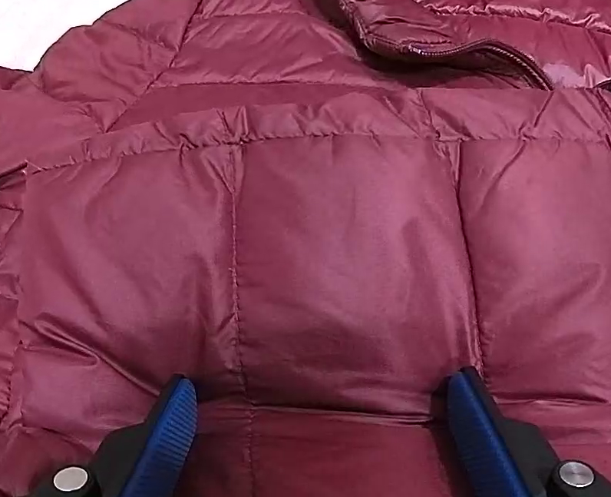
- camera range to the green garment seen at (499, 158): no green garment in this image
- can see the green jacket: false
